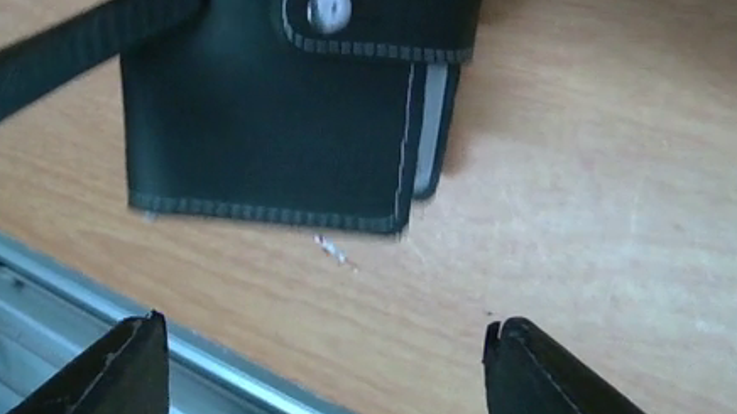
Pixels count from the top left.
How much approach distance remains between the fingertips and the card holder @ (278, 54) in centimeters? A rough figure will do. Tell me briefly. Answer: 6 cm along the approach axis.
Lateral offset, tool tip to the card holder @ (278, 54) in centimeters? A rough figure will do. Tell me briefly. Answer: 1 cm to the left or so.
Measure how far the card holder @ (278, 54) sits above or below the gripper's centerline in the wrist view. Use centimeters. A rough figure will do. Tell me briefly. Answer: Estimate: 2 cm up.
